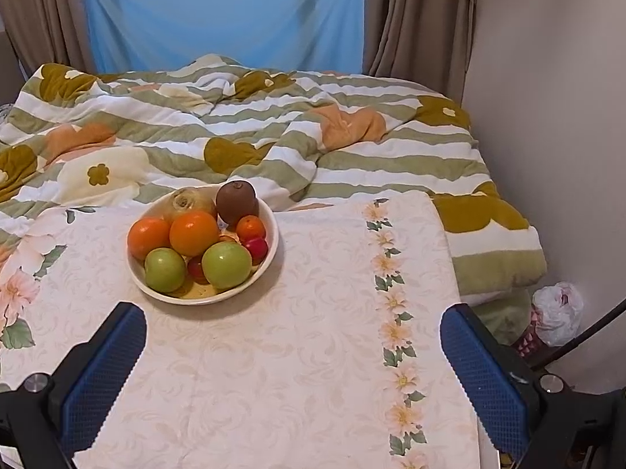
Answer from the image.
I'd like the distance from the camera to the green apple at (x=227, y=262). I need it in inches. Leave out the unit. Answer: 14.7
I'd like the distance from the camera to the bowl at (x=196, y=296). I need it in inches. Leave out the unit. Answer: 15.8
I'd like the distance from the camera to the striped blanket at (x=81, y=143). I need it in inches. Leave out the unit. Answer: 36.8
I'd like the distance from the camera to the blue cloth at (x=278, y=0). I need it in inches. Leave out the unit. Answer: 53.6
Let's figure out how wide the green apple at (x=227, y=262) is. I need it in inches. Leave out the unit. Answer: 2.0
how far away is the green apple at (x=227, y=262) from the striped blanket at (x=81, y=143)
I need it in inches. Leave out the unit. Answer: 33.3
